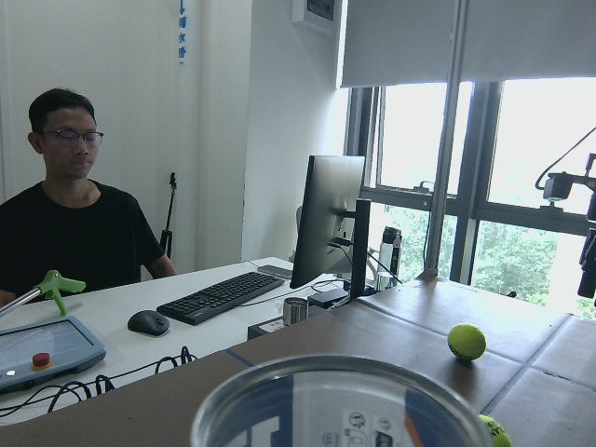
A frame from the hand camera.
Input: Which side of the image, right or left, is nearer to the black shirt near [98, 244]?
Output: left
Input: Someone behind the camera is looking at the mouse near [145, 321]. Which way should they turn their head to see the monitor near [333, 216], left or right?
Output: right
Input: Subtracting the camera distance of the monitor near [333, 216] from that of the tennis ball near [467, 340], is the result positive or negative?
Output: negative
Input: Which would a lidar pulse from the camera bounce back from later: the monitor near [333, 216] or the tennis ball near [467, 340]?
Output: the monitor
